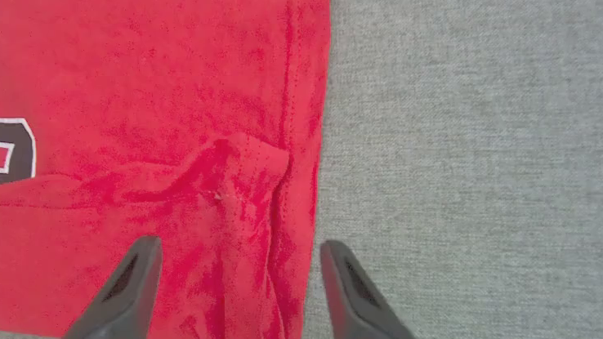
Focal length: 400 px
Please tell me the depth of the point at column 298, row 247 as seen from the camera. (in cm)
15.4 centimeters
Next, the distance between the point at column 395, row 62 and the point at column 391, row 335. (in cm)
11.7 centimeters
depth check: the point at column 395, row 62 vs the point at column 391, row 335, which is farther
the point at column 395, row 62
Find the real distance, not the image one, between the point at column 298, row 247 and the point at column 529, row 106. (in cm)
9.3 centimeters
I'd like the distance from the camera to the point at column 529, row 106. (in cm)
15.6 centimeters
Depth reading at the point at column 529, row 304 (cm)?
14.1 centimeters
